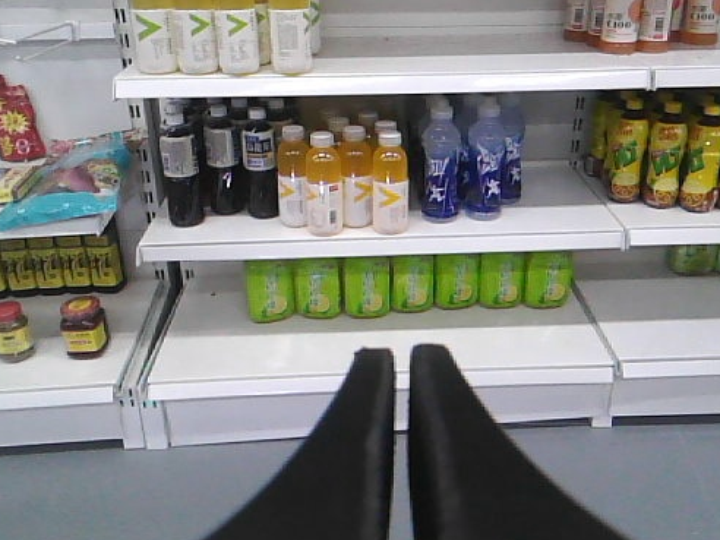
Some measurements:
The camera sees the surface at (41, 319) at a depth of 60.0 in.
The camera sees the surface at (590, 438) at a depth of 54.3 in.
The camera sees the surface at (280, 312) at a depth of 57.1 in.
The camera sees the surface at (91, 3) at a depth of 54.6 in.
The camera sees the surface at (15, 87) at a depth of 57.0 in.
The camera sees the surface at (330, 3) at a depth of 59.0 in.
